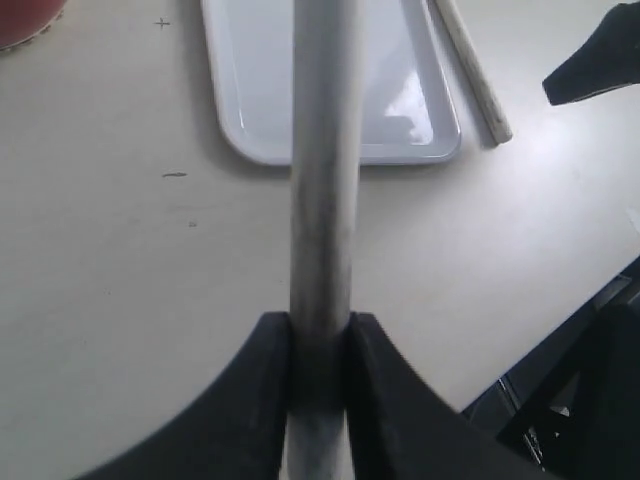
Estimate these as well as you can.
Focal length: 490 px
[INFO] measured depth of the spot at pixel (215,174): 30.4 cm
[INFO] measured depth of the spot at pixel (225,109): 31.3 cm
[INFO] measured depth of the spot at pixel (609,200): 45.0 cm
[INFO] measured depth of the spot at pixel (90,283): 25.7 cm
